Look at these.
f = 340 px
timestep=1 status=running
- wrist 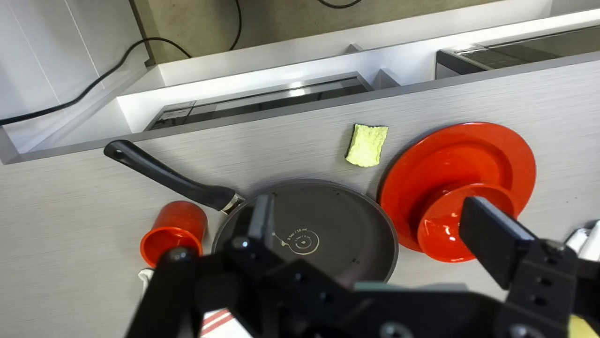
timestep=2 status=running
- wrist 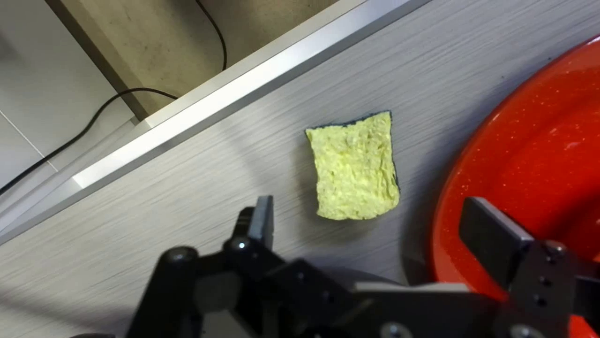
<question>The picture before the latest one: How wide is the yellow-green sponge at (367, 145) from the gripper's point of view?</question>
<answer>2.0 inches</answer>
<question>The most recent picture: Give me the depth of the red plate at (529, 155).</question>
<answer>8.5 inches</answer>
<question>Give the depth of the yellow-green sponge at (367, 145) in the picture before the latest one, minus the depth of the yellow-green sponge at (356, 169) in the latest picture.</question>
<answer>12.4 inches</answer>
